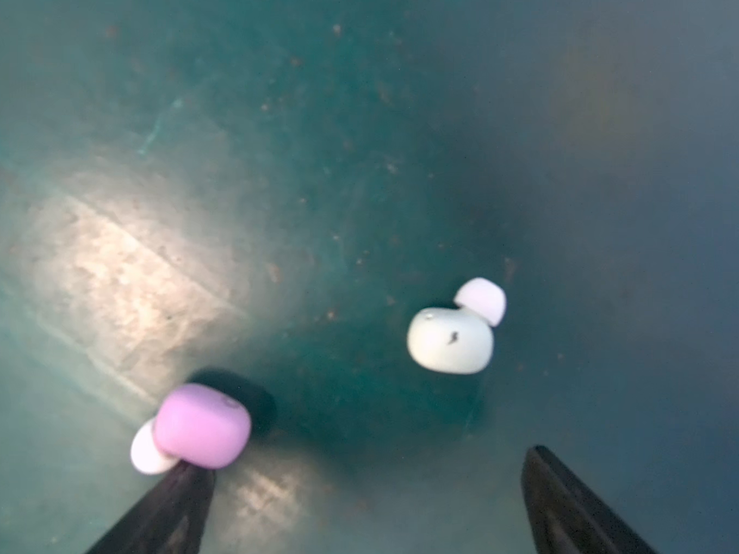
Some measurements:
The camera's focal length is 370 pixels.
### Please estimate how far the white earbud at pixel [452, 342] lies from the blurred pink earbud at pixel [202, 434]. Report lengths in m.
roughly 0.063 metres

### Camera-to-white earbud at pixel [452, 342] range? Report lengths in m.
The white earbud at pixel [452, 342] sits about 0.094 metres away.

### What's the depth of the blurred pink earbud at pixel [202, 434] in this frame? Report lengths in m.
Roughly 0.085 metres from the viewpoint.

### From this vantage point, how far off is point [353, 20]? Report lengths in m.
It's about 0.090 metres away.

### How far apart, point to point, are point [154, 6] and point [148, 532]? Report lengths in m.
About 0.107 metres, straight-line.

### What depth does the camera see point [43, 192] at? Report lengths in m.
It's about 0.082 metres away.

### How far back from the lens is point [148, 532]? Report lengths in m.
0.075 metres or so.

